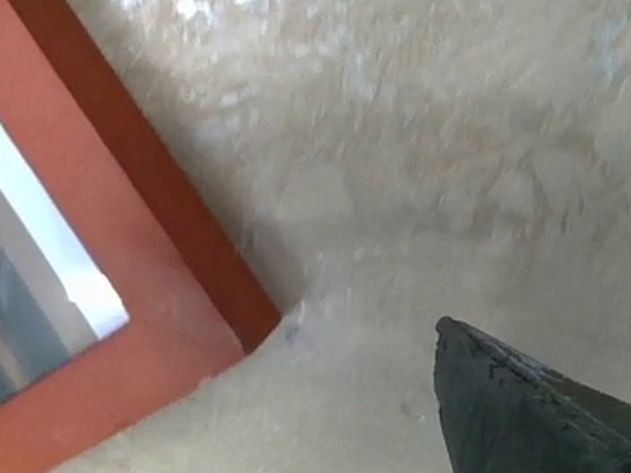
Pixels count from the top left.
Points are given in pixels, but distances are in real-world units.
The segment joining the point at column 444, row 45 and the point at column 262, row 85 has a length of 3.8 cm.
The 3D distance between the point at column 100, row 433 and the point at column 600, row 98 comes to 12.9 cm.
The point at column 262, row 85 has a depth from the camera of 16.8 cm.
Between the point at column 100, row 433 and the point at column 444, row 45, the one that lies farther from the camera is the point at column 100, row 433.
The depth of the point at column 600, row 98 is 14.9 cm.
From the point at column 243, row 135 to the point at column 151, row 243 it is 3.1 cm.
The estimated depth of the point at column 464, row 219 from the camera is 16.4 cm.
